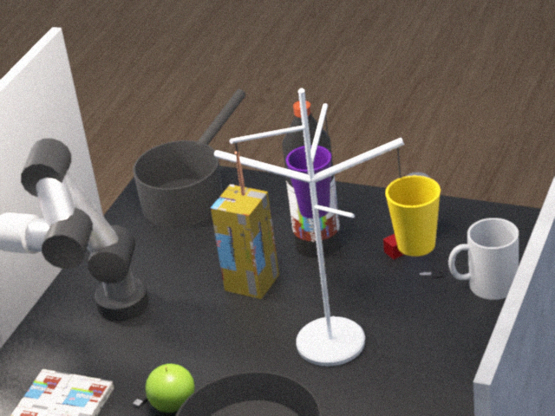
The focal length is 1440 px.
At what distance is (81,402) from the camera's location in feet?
7.982

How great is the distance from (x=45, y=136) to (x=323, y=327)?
78.4cm

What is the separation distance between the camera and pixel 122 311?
2606mm

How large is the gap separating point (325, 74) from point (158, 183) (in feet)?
6.594

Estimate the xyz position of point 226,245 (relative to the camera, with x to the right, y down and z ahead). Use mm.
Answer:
(-91, 68, 2586)

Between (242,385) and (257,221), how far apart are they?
0.310 meters

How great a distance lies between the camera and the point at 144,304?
8.632ft

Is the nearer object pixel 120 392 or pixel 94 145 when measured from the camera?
pixel 120 392

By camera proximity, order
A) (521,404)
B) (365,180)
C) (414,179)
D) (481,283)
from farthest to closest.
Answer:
(365,180) > (481,283) > (414,179) > (521,404)

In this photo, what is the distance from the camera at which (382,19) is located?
513.5 cm

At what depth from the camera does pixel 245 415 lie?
2382 mm

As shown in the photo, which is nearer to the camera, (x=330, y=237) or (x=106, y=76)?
(x=330, y=237)

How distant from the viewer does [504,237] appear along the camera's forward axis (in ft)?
8.436

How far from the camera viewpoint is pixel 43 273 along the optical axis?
301.9 cm

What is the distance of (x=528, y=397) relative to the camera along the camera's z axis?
1912mm

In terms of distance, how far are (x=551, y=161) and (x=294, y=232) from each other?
1.800 metres

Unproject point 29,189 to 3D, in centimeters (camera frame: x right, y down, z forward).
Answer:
(-42.3, -3.2, 246.9)
